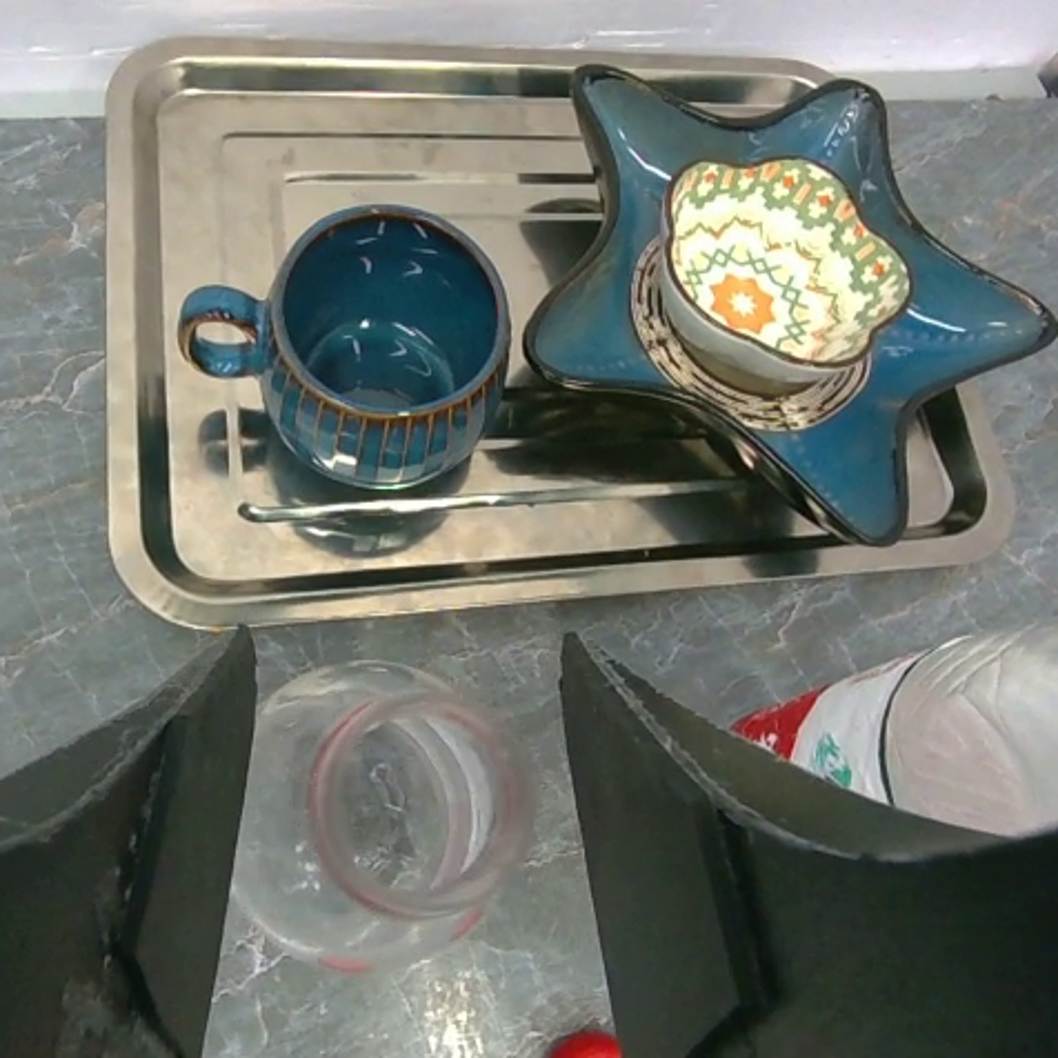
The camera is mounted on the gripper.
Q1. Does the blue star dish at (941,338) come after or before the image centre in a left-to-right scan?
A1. after

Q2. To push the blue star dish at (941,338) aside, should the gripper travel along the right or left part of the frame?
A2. right

